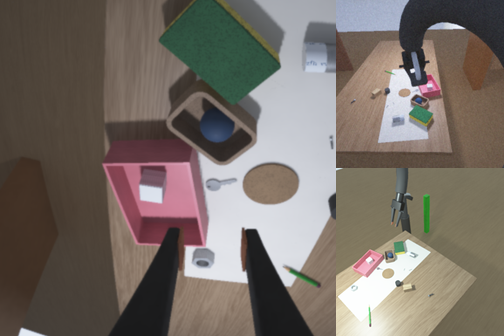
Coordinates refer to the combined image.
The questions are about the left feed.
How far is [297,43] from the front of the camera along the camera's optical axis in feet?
1.117

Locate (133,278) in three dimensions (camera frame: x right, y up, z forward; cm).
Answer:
(-8.5, -26.0, 77.5)

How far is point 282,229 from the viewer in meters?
0.558

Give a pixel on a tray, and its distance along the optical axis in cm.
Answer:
(192, 118), 43.5 cm

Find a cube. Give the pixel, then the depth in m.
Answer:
(153, 186), 0.487 m

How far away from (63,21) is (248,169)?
40.75 inches

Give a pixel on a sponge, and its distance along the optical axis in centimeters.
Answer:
(221,47), 33.2 centimeters

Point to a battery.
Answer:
[331, 57]

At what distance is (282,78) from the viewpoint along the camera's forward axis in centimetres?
37.5

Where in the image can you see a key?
(217, 184)

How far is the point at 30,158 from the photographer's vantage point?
1.734m

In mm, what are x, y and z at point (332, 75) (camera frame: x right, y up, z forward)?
(191, 110, 355)

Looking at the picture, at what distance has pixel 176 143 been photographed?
46.0cm

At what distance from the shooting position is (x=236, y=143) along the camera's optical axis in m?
0.441

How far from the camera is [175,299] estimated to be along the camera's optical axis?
0.817 m

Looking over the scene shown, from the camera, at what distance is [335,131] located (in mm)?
406

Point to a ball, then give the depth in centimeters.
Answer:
(216, 125), 38.8 centimeters
